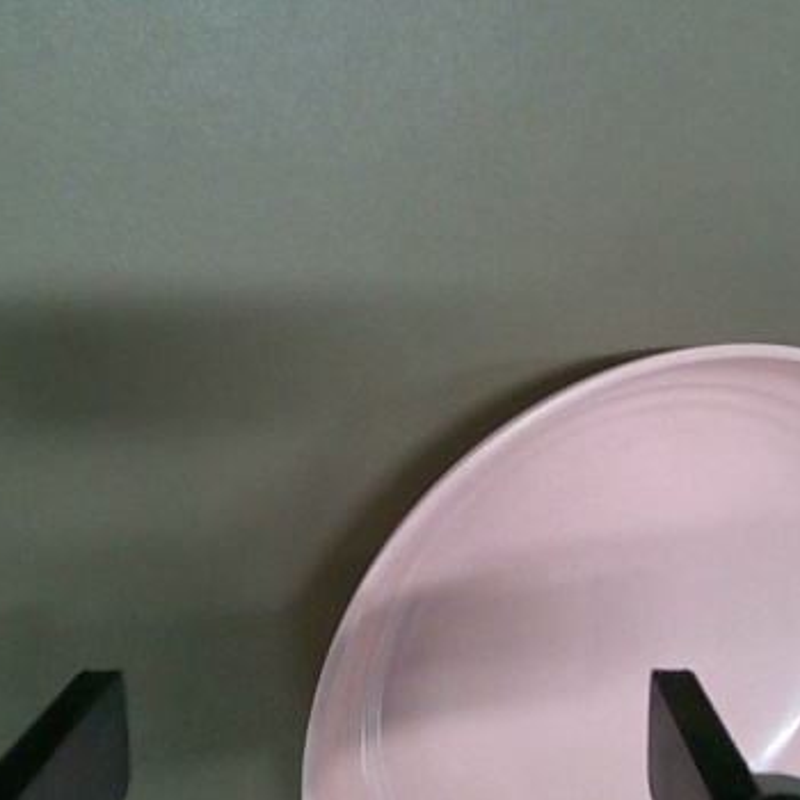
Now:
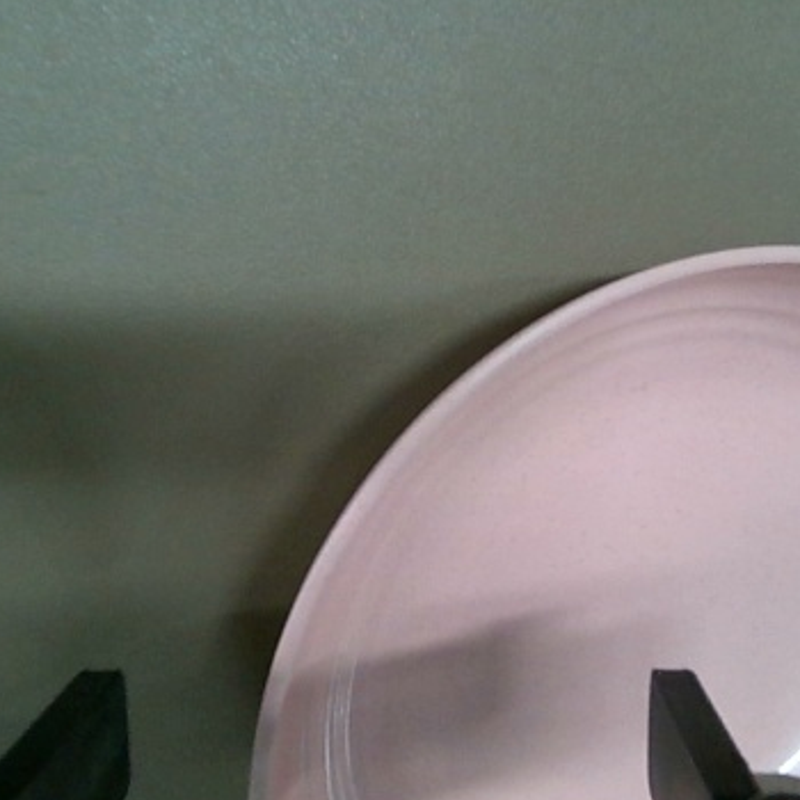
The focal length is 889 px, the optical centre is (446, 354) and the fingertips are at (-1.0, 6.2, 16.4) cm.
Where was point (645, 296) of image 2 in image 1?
[637, 379]
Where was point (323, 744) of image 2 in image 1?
[374, 665]
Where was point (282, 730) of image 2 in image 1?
[346, 654]
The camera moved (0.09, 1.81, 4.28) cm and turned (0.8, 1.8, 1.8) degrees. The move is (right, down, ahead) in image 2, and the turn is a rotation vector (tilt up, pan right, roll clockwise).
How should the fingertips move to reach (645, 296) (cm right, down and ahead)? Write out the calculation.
In image 1: (637, 379)
Lens distortion: small
Without the rotation = (637, 379) rotated by (-0.8, -1.8, -1.8) degrees = (609, 386)
Shift in y = 386 - 296 = 90 px
Pixels from centre = 386 - 354 = 32 px
Depth = (focal length * move down - pixels from centre * move ahead) / shift = (889 * 1.81 - 32 * 4.28) / 90 = (1609.09 - 136.96) / 90 = 1472.13 / 90 = 16.4 cm
Right of the camera = (x - centre x) * depth / focal length = (645 - 446) * 16.4 / 889 = 3.7 cm
Down from the camera = (y - centre y) * depth / focal length = (296 - 354) * 16.4 / 889 = -1.1 cm
Offset = (right, down, depth) - fingertips = (3.7, -1.1, 16.4) - (-1.0, 6.2, 16.4) = (4.7, -7.3, 0.0) cm
Between the fingers? no
